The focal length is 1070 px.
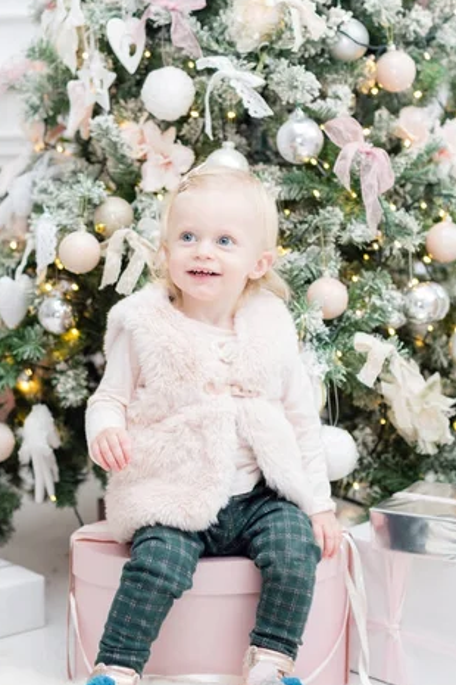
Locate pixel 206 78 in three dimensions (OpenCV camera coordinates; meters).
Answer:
(-0.03, -0.42, 1.67)

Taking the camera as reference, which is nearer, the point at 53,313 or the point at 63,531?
the point at 53,313

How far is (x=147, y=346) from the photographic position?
1435 mm

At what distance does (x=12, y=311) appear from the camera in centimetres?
175

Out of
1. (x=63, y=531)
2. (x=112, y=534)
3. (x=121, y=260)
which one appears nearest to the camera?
(x=112, y=534)

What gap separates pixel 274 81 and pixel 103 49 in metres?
0.31

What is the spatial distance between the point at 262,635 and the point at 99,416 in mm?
351

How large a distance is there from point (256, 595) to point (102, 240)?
2.22 ft

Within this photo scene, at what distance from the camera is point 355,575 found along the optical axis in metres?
1.45

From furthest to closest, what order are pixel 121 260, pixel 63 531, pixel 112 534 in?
pixel 63 531
pixel 121 260
pixel 112 534

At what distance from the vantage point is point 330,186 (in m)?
1.71

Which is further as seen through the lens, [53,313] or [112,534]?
[53,313]

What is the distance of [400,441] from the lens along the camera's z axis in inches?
76.4

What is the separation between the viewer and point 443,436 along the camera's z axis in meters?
1.74

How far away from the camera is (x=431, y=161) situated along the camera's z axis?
5.81ft

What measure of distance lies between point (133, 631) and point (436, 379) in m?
0.67

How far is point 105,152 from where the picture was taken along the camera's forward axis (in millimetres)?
1766

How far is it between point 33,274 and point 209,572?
0.69m

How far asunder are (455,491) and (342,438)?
0.60ft

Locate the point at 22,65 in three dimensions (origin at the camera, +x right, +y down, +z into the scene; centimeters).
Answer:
(-37, -50, 194)

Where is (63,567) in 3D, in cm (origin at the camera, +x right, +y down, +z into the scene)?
(-30, 41, 196)

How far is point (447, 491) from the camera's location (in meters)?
1.59
